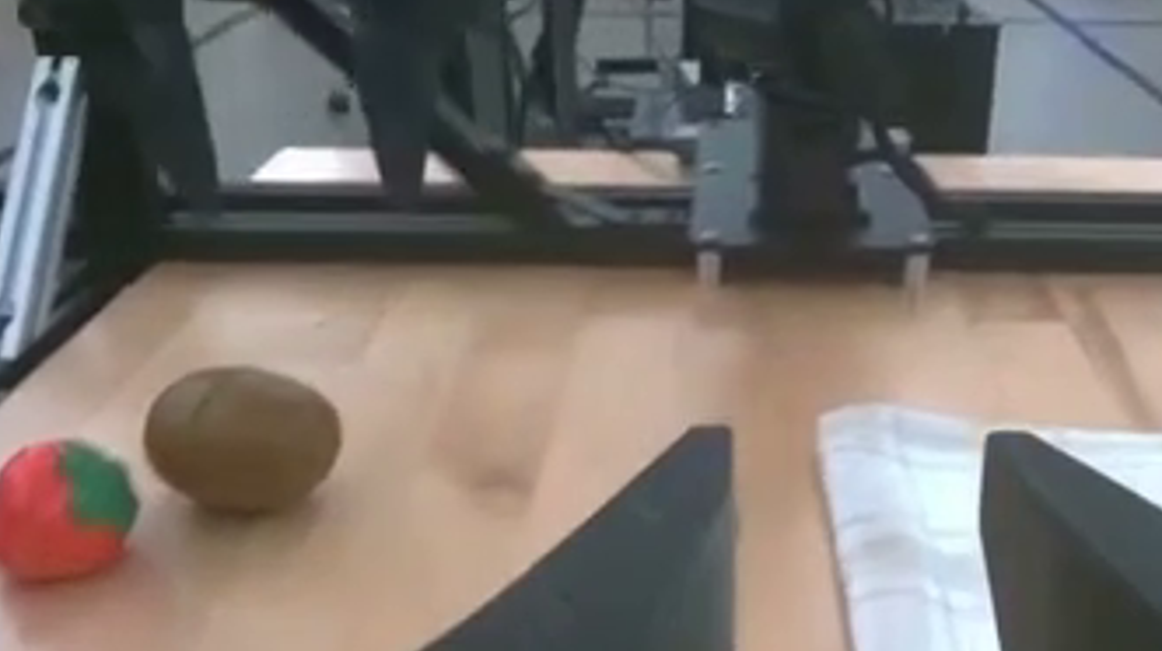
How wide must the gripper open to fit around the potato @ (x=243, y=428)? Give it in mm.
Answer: about 63 mm
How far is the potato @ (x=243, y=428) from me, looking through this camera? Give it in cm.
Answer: about 38.5 cm
